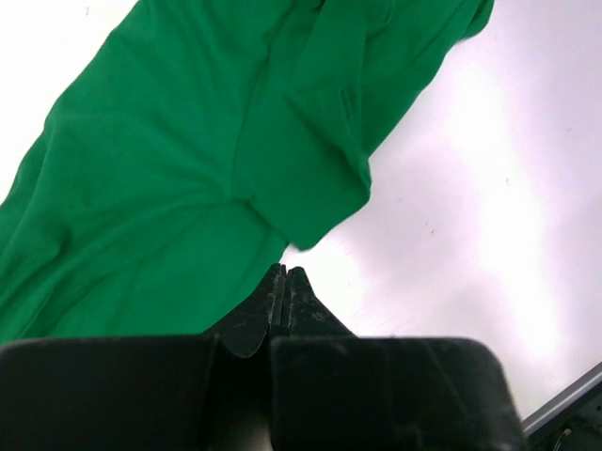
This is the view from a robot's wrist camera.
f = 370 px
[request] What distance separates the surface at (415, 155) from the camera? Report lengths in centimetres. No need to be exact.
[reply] 31 centimetres
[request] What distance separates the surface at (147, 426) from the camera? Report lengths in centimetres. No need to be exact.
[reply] 3 centimetres
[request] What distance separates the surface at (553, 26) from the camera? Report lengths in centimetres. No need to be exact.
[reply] 33 centimetres
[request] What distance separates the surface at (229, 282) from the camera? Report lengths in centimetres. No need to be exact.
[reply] 27 centimetres
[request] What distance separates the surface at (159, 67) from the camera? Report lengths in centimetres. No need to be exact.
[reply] 25 centimetres
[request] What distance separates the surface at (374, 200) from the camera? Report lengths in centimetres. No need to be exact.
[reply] 30 centimetres
